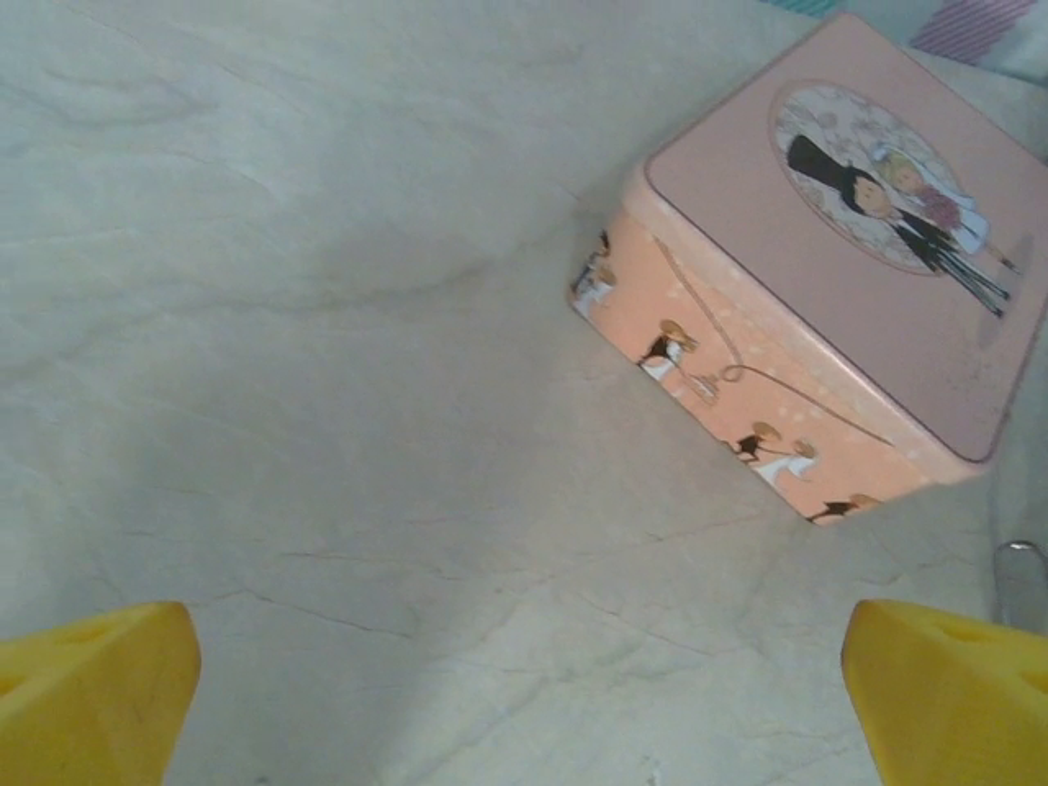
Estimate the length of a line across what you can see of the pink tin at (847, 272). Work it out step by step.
True span ≈ 17.2 cm
Edges: (688, 128), (1005, 416)
Span in pixels = √((1005 - 688)² + (416 - 128)²) = 428 px
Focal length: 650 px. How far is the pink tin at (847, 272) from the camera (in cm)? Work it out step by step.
Distance = focal length × true span / span in pixels = 650 × 17.2 / 428 = 26.1 cm
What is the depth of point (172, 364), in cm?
24.9
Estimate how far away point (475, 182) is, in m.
0.338
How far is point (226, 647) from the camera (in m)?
0.213
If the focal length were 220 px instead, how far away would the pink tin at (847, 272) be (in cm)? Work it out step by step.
Distance = focal length × true span / span in pixels = 220 × 17.2 / 428 = 8.8 cm
